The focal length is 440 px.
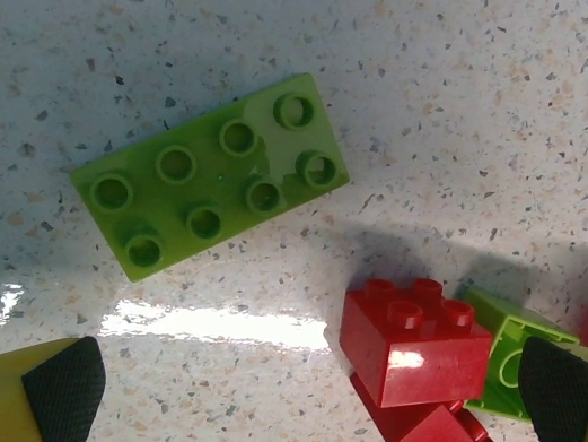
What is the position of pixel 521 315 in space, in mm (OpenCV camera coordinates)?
(69, 29, 132)

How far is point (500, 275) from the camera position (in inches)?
5.97

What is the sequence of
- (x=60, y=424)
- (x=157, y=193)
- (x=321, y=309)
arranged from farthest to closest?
(x=321, y=309) > (x=157, y=193) > (x=60, y=424)

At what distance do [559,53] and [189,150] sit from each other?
0.119 meters

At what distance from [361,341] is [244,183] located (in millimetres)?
56

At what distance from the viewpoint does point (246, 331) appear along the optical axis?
13.4 centimetres

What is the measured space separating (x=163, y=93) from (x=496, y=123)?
0.100m

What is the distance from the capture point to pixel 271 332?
137 mm

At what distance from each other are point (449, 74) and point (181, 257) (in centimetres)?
9.3

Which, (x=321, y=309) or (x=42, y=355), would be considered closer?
(x=42, y=355)

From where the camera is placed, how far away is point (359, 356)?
0.414 feet

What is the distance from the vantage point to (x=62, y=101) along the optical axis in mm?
106

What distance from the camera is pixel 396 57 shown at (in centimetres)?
12.2

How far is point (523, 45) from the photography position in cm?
13.1

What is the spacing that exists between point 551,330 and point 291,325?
79mm

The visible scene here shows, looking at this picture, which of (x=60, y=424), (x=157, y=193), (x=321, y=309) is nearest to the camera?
(x=60, y=424)

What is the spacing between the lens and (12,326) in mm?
118

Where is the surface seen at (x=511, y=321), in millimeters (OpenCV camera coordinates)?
(65, 30, 131)

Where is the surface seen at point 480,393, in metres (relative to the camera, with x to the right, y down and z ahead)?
(0.052, 0.048, 0.122)

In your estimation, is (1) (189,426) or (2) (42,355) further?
(1) (189,426)

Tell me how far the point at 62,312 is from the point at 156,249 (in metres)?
0.035

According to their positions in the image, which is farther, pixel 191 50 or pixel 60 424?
pixel 191 50

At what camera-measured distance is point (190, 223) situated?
107 millimetres
